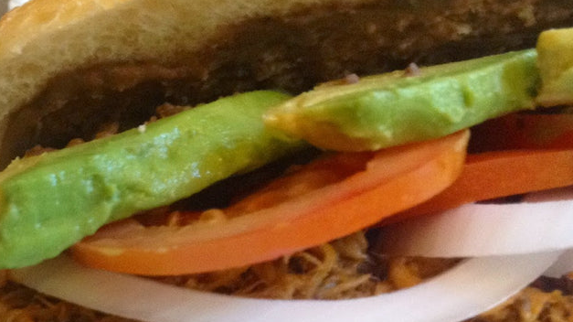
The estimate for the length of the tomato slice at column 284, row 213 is 53 mm.
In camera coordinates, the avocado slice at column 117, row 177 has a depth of 195 mm.
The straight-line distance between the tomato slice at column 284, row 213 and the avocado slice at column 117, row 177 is 23 mm.
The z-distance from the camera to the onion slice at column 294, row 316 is 198 mm.
